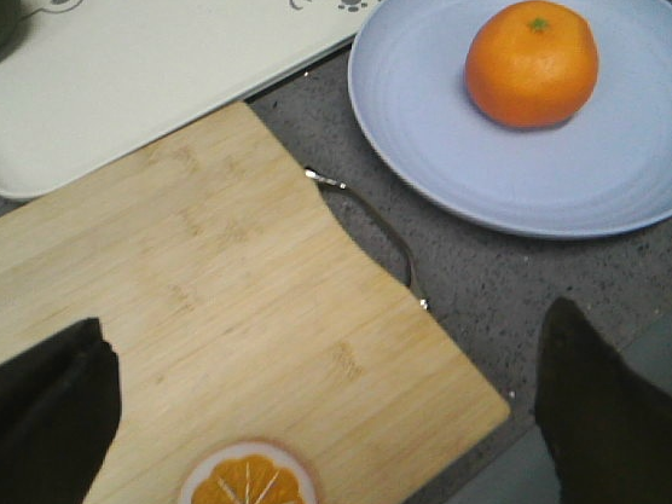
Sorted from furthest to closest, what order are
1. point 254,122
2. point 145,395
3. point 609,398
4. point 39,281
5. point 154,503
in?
point 254,122, point 39,281, point 145,395, point 154,503, point 609,398

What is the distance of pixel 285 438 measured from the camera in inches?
10.44

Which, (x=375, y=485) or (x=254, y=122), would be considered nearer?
(x=375, y=485)

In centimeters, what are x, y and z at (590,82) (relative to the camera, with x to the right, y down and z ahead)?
(14.3, -9.5, 33.2)

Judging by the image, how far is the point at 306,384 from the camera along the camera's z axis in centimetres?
27.7

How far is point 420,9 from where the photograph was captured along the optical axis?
0.398 meters

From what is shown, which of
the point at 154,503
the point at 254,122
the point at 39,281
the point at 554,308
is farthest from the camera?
the point at 254,122

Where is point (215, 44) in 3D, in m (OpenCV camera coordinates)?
(-0.082, -0.143, 0.406)

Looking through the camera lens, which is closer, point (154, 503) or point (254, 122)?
point (154, 503)

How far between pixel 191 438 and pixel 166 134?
179mm

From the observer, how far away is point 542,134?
36.5 centimetres

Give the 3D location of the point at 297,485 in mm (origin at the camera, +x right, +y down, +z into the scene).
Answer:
(-16, 98, 253)

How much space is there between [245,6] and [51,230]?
0.213 meters

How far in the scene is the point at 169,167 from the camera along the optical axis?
33.9 centimetres

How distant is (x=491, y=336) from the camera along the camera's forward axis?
30.2 centimetres

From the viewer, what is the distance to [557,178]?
348mm

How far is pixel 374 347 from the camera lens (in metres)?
0.285

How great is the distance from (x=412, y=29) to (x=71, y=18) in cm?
24.1

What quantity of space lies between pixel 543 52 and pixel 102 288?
0.863 feet

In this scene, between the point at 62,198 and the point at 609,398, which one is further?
the point at 62,198

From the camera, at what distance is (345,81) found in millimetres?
392

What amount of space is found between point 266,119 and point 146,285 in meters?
0.136

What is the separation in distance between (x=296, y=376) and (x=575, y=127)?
0.763 ft
